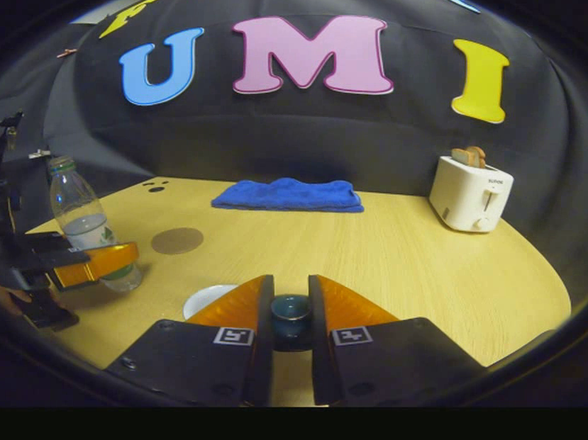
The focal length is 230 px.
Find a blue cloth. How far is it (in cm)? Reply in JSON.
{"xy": [286, 195], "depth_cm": 55.4}
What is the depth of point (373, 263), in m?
0.312
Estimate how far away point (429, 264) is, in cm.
28.9
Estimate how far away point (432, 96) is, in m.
0.423
